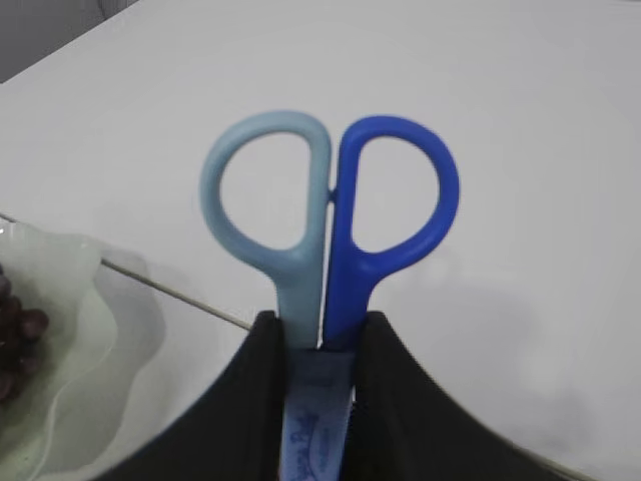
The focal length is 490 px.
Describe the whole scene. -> A pair of scissors with one light blue and one dark blue handle is seen in front of a plain, pale surface, between the dark gripper fingers at the bottom. On the left, part of a whitish bowl with dark, rounded items in it is visible. A thin line runs diagonally across the surface behind the scissors.
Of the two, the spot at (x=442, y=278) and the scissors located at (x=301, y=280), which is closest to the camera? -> The scissors located at (x=301, y=280)
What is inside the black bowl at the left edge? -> The bowl at the left edge is whitish, not black, and it holds dark reddish, rounded things that look like grapes.
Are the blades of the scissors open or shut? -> They are shut.
